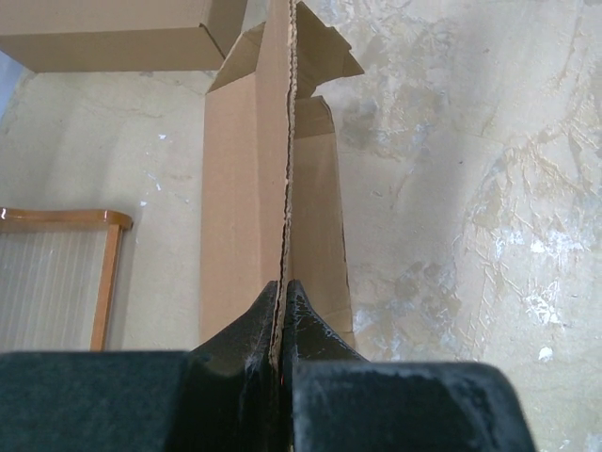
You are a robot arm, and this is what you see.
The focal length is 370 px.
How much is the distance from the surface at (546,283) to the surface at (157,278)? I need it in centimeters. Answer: ~32.3 centimeters
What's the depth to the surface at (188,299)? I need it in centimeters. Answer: ~32.6 centimeters
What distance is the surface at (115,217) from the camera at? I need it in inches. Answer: ~12.8 inches
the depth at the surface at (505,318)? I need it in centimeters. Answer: ~26.9 centimeters
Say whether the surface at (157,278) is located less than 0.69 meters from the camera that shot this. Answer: Yes
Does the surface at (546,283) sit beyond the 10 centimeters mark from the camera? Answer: Yes
